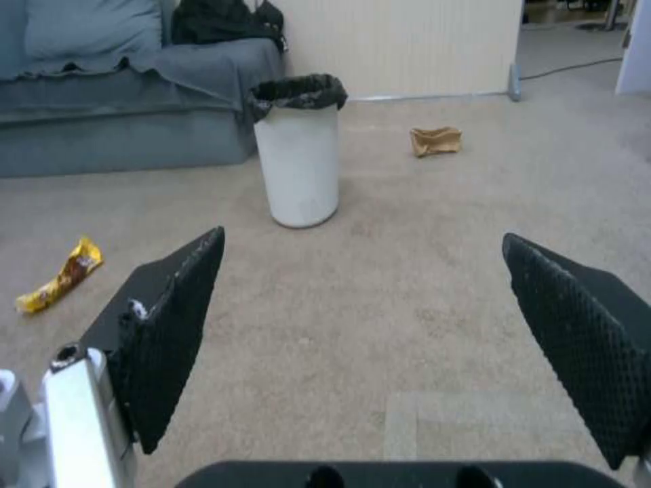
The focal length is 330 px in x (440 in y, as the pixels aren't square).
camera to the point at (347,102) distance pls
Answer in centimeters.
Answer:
181.9 centimeters
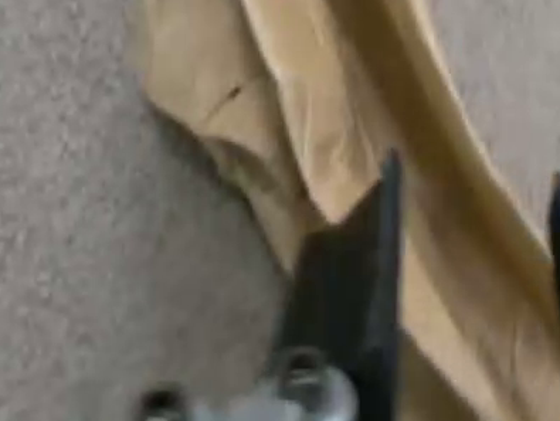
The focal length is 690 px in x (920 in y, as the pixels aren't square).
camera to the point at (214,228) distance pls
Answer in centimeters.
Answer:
19.0 centimeters
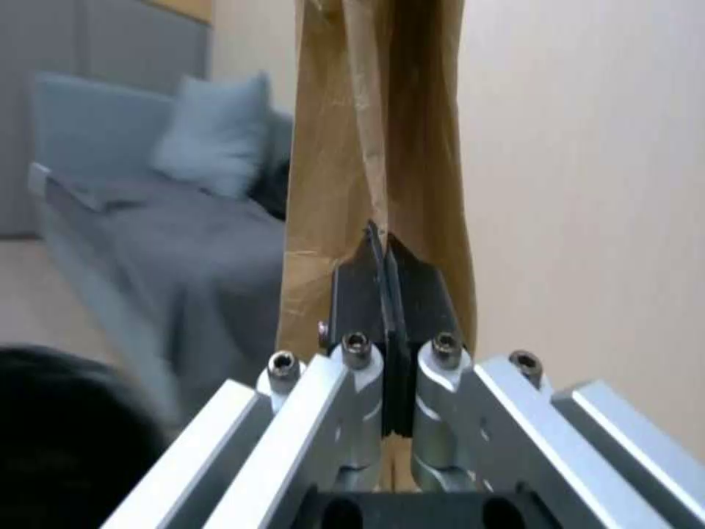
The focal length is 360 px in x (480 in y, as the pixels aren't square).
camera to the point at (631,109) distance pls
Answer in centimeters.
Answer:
79.9 centimeters
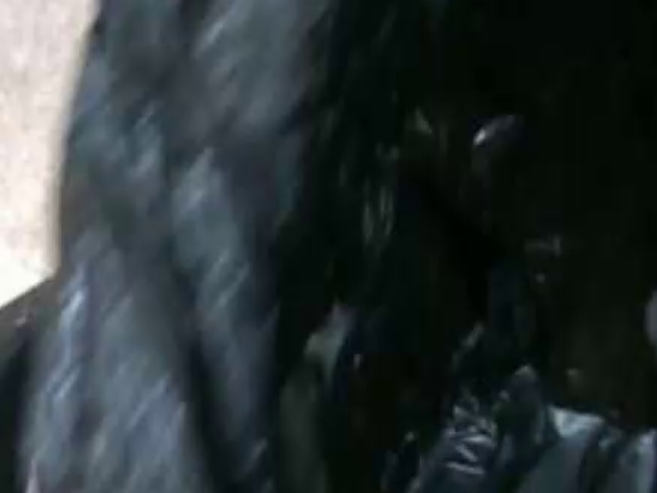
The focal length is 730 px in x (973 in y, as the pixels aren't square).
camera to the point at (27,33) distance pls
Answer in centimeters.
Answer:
40.5 centimeters
